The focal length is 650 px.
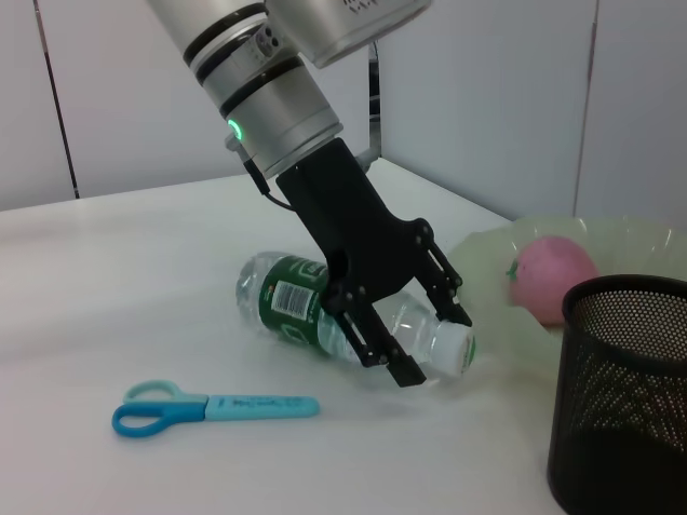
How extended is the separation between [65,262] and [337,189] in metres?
0.391

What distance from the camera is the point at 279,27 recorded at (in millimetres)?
318

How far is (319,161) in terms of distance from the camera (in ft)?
1.129

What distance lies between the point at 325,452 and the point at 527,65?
0.432 m

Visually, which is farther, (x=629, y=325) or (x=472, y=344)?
(x=472, y=344)

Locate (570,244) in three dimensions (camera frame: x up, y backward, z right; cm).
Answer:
(1.0, -48.1, 16.7)

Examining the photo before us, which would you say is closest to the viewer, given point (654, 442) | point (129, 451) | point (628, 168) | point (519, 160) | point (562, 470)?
point (654, 442)

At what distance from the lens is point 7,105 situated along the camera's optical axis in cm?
75.6

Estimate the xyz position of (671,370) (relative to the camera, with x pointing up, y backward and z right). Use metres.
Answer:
(-0.046, -0.264, 0.132)

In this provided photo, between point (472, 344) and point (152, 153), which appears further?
point (152, 153)

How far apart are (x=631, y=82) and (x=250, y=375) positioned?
1.221 ft

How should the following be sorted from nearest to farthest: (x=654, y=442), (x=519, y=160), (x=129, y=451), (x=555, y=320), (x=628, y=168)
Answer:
(x=654, y=442), (x=129, y=451), (x=555, y=320), (x=628, y=168), (x=519, y=160)

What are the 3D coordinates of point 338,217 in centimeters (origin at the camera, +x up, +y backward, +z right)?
(2.1, -34.8, -0.3)

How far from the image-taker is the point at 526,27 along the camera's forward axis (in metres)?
0.617

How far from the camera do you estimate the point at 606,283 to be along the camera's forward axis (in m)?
0.333

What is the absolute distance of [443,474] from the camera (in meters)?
0.355

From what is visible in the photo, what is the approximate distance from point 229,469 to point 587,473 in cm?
18.6

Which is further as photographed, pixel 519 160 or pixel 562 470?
pixel 519 160

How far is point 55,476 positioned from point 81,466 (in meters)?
0.014

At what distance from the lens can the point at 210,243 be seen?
66.8 centimetres

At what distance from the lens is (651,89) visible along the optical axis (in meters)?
0.504

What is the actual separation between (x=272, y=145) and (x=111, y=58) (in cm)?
52.7

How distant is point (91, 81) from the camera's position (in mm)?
782
